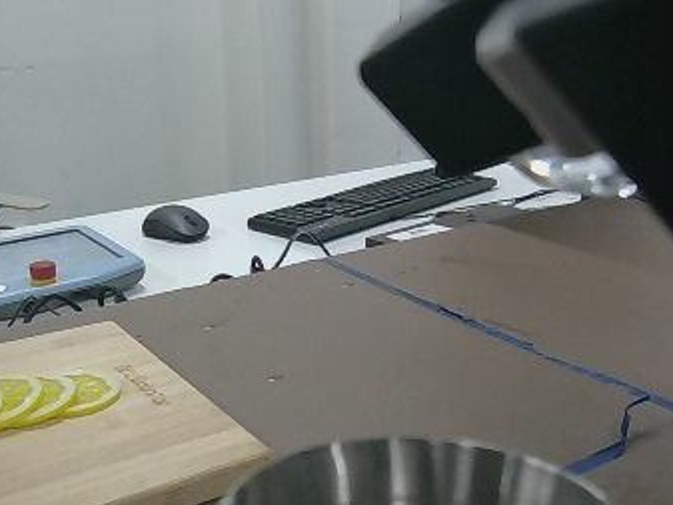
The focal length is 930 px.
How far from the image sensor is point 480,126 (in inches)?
4.84

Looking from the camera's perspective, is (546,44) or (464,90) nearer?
(546,44)

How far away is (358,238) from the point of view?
4.250 ft

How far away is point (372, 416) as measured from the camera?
556mm

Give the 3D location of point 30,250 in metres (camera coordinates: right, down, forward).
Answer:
(-0.382, -0.002, 1.160)

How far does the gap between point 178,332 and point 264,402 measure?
0.140m

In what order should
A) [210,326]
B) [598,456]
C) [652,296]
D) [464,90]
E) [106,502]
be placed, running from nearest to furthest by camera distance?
[464,90] → [106,502] → [598,456] → [210,326] → [652,296]

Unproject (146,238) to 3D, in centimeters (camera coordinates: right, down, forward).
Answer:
(-26.6, -1.9, 130.8)

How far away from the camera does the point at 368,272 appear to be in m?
0.821

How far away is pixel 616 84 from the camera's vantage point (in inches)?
2.90

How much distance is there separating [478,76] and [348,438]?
0.431m

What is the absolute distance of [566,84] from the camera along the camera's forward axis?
7.7 cm

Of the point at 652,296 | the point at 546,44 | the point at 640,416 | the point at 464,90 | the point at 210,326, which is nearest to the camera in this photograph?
the point at 546,44

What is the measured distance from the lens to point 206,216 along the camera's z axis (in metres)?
1.423

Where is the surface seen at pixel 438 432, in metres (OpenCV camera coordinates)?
(0.059, 0.105, 0.535)

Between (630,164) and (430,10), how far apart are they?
47 mm

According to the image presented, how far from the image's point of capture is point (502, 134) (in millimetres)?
122

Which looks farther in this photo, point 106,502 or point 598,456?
point 598,456

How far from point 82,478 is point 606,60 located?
429 mm

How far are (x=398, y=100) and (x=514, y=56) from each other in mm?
49

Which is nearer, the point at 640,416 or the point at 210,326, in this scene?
the point at 640,416

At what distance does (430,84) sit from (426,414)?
450mm

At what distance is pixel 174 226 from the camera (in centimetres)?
130.2
